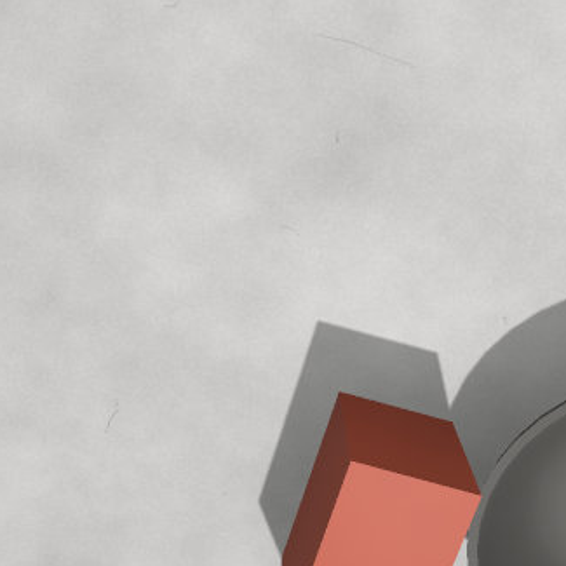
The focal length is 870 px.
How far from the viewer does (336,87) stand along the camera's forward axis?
0.242m

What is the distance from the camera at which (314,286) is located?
0.264 meters

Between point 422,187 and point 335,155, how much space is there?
27 mm

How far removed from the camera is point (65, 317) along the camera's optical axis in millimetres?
266

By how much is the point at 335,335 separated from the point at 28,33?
0.127 m

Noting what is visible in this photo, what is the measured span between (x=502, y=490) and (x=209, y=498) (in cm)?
9.1

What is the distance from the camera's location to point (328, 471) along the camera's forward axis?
0.264 metres

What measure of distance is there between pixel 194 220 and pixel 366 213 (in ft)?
0.165

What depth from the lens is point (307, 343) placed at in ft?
0.888

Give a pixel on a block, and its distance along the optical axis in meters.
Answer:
(375, 535), 0.250 meters

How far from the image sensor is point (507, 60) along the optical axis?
0.789 feet

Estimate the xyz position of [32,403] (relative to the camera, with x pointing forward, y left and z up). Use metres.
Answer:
(0.277, 0.080, -0.039)

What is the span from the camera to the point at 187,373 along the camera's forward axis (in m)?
0.274

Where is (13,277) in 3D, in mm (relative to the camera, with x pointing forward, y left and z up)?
(261, 82, 1)

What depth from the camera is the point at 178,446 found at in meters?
0.283
